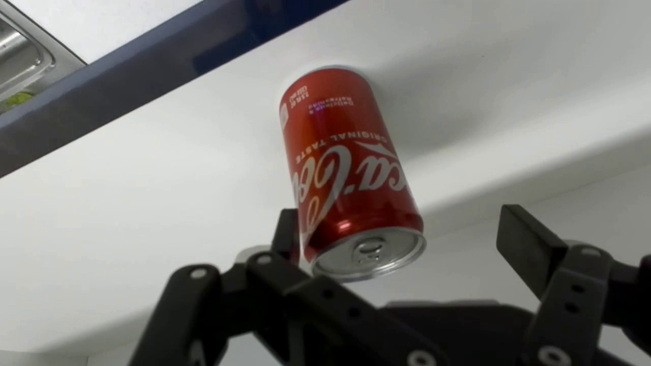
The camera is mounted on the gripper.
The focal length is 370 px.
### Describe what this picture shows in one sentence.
A red Coca-Cola can is on a white surface, with a robot gripper's jaws in front of it.

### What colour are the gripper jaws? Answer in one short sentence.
The gripper jaws are black.

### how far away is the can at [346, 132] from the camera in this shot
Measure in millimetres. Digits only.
183

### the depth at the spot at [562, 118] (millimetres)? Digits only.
292

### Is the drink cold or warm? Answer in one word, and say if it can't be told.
Unknown

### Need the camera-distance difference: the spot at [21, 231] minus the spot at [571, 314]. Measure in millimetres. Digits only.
187

